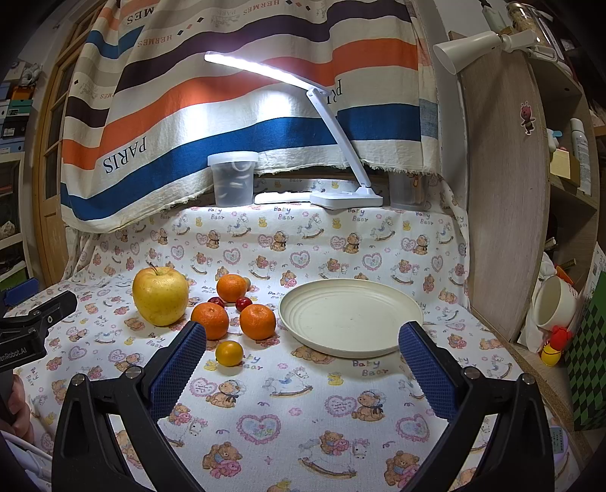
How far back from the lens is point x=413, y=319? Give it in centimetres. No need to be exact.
It's about 28 cm away.
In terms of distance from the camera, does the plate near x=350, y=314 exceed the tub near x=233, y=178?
no
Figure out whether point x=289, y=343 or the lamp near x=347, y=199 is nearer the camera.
It looks like point x=289, y=343 is nearer.
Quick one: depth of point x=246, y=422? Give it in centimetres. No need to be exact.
Estimated at 15 cm.
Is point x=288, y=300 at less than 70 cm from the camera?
yes
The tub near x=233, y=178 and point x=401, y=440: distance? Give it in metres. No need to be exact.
Looks like 0.46 m.
